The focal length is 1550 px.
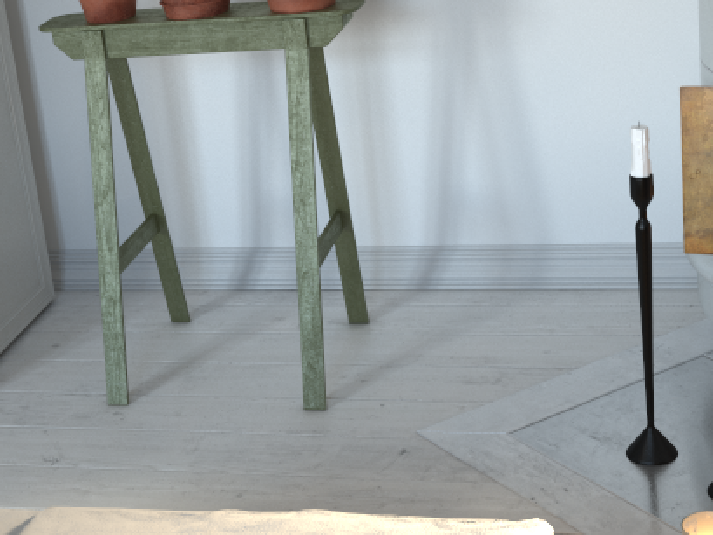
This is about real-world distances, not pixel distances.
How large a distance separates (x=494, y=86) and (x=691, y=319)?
0.66m

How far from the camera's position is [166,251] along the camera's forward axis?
3.47 meters

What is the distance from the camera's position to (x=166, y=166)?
147 inches

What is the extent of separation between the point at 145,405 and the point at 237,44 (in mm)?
773

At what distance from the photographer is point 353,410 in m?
3.10

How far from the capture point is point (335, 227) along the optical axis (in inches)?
129

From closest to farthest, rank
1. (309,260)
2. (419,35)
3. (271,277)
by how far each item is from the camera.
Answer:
1. (309,260)
2. (419,35)
3. (271,277)

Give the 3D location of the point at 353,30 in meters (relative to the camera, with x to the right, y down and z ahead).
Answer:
(-0.01, -0.54, 3.49)

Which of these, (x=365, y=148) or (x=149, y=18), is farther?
(x=365, y=148)

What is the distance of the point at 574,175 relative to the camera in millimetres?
3517

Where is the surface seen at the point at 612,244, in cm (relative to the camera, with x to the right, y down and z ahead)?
(58, -5, 356)

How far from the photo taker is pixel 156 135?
3.69 metres

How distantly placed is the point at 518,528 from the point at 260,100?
6.98ft

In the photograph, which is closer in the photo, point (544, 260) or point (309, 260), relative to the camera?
point (309, 260)

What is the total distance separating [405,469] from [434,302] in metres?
0.77

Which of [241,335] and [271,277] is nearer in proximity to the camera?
[241,335]

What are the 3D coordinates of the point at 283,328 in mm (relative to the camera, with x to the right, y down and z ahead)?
(-167, 138, 3503)

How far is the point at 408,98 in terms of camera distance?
11.6ft

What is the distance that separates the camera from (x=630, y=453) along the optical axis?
9.25ft

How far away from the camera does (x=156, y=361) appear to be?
3.39m

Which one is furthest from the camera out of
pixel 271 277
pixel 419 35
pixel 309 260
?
pixel 271 277

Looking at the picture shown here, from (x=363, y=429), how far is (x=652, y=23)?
3.58 ft

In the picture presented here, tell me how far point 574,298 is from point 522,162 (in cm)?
33
